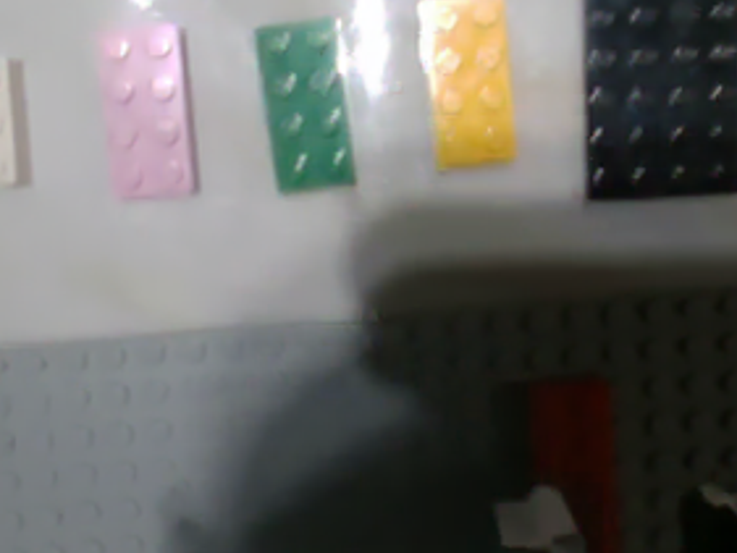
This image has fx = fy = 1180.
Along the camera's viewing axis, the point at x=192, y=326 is 24.6 cm out.
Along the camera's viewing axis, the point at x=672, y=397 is 24.6 cm out.
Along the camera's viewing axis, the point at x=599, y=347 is 24.5 cm out.
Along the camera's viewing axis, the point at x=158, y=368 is 24.6 cm out.
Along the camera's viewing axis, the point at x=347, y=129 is 23.5 cm out.
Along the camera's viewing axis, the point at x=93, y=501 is 25.0 cm out.
